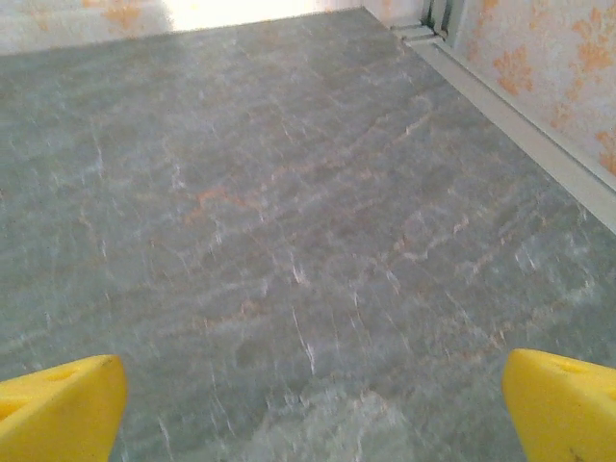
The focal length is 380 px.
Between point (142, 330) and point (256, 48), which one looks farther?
point (256, 48)

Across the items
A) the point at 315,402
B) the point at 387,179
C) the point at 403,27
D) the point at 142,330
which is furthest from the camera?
the point at 403,27

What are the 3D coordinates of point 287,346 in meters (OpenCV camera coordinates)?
(-0.011, 0.052, 0.163)

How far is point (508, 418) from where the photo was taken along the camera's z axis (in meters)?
0.142

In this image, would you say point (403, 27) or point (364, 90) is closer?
point (364, 90)

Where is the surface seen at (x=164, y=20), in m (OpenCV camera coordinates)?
(-0.151, -0.212, 0.382)

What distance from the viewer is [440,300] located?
0.578 feet

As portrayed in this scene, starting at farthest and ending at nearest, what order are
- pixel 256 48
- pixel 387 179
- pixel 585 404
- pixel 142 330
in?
1. pixel 256 48
2. pixel 387 179
3. pixel 142 330
4. pixel 585 404

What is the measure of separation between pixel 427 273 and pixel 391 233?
3.0 cm

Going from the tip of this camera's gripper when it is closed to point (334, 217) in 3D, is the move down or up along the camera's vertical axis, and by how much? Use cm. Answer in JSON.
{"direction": "up", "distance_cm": 4.1}

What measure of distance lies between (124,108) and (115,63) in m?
0.087

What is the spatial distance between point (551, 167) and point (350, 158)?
5.45 inches

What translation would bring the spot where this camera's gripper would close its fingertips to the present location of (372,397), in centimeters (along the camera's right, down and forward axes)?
(2.3, 3.2, 5.5)

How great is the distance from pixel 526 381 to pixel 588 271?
135mm

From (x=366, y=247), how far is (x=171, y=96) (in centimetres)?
21.2

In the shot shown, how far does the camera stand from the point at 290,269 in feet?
0.623

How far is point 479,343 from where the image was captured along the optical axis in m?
0.162

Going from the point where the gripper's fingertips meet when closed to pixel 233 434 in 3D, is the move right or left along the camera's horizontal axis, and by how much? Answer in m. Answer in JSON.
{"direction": "left", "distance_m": 0.030}

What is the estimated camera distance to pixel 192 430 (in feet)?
0.464

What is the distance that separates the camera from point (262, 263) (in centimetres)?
19.3

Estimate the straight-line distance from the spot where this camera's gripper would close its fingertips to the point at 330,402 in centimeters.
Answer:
6.4

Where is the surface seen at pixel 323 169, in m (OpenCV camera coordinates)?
(0.008, -0.037, 0.240)

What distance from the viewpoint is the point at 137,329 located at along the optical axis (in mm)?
169

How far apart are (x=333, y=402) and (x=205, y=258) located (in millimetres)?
96

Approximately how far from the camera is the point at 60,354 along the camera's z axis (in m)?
0.162

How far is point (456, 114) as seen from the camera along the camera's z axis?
0.279 meters

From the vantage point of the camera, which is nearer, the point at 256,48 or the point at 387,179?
the point at 387,179
